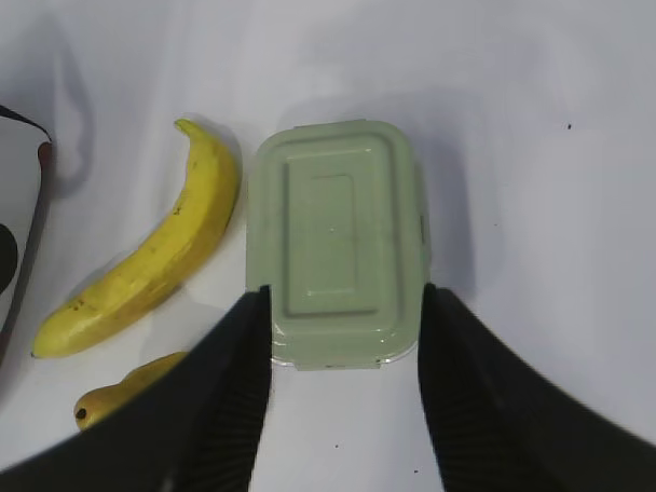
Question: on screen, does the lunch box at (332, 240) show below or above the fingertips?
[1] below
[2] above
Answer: 2

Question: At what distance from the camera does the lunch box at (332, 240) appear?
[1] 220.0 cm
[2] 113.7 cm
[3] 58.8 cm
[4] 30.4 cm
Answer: 4

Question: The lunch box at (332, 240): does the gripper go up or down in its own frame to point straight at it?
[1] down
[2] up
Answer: 1

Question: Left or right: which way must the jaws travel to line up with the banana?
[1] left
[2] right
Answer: 1

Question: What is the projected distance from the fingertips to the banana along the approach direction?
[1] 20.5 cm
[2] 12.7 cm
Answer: 1

